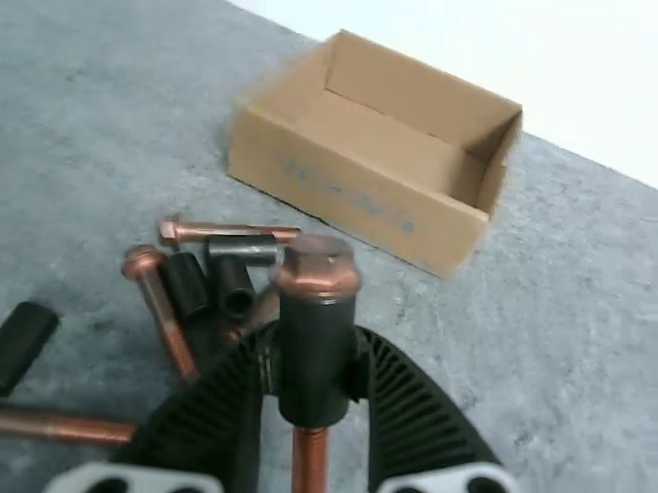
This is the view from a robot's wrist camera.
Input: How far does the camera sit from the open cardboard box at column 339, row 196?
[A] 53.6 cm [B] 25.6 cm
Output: [B]
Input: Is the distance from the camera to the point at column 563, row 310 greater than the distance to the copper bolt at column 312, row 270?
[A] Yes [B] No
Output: [A]
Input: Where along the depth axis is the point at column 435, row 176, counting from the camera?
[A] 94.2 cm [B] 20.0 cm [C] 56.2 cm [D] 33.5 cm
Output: [D]
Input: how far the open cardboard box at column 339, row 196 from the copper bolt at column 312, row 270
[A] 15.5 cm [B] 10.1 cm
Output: [A]
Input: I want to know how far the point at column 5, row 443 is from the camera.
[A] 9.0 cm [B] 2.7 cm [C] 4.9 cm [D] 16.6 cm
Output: [D]
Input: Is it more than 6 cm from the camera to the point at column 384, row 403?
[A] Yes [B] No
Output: [A]
